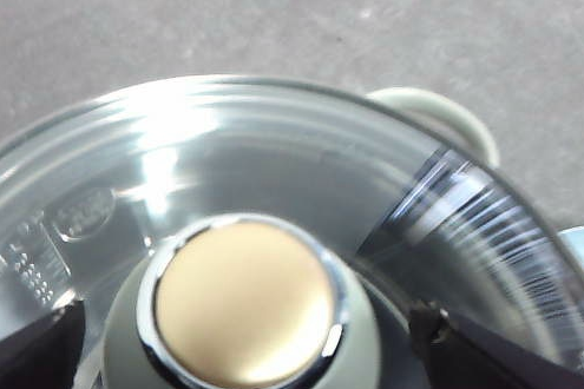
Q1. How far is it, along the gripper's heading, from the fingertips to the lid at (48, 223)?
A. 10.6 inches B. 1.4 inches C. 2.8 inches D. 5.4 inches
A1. C

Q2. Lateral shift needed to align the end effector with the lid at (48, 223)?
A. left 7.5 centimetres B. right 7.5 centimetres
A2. A

